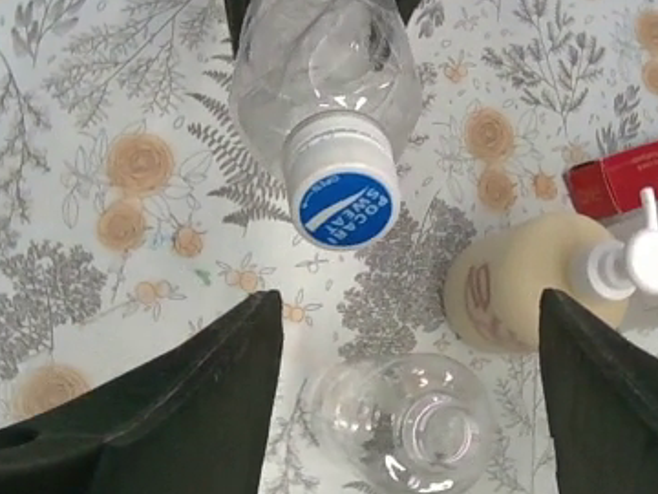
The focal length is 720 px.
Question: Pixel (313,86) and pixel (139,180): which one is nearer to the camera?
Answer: pixel (313,86)

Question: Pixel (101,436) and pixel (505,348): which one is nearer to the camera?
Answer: pixel (101,436)

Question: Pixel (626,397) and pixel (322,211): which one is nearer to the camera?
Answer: pixel (626,397)

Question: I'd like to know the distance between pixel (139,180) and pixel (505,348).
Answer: 247 mm

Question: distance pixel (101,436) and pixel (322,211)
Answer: 109 mm

